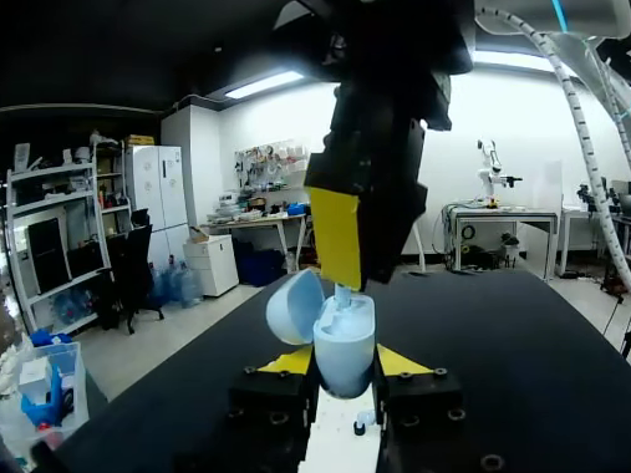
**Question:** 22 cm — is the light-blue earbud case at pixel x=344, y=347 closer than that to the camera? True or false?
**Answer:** True.

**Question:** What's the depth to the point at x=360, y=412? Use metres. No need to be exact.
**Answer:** About 0.22 m.

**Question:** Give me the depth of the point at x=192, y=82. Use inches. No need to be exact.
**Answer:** About 123 in.

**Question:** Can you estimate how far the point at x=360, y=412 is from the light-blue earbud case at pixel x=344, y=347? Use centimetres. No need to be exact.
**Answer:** About 18 cm.

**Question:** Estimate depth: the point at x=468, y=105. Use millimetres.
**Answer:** About 2378 mm.

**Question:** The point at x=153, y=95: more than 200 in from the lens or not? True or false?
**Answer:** False.

